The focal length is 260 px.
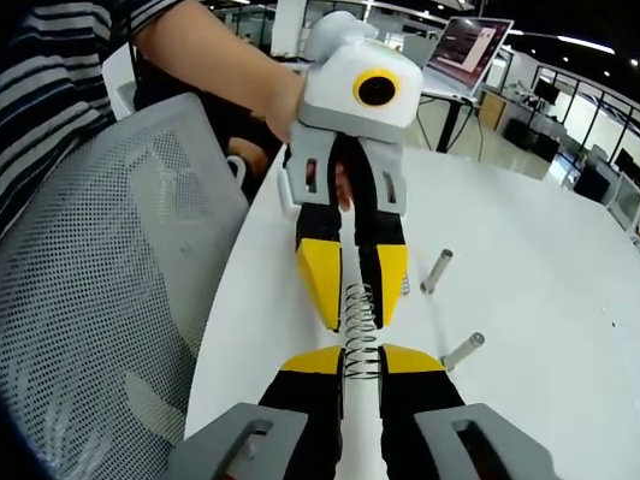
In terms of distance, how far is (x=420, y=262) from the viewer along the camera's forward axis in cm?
28.3

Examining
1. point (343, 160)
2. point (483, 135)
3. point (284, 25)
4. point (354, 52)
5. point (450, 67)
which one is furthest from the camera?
point (284, 25)

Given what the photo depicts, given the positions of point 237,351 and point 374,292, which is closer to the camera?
point 374,292

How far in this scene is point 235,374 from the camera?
0.594 ft

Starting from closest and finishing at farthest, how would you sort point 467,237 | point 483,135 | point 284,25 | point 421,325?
point 421,325, point 467,237, point 483,135, point 284,25

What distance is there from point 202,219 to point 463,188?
44.6 cm

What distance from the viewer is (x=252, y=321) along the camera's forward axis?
0.718 feet

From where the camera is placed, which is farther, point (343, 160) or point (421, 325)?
point (421, 325)

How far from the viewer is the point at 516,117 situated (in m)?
3.315

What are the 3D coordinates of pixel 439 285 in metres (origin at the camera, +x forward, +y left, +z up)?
(0.259, -0.132, -0.052)

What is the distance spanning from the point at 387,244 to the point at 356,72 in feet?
0.339

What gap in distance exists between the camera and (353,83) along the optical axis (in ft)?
0.418

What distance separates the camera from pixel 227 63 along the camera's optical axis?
0.667 ft

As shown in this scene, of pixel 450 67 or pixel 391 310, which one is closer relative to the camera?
pixel 391 310

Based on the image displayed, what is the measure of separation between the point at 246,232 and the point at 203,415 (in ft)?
0.693

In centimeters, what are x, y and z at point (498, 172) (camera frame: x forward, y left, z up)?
(51.7, -45.0, 17.4)

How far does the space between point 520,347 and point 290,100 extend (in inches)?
13.33

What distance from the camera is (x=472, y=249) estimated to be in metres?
0.305

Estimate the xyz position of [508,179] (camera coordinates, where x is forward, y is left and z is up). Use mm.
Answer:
(495, -463, 152)

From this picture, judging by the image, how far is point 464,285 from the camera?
0.851 ft

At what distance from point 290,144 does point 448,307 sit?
0.218 meters

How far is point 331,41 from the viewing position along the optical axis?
0.124m

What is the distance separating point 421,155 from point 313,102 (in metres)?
0.451
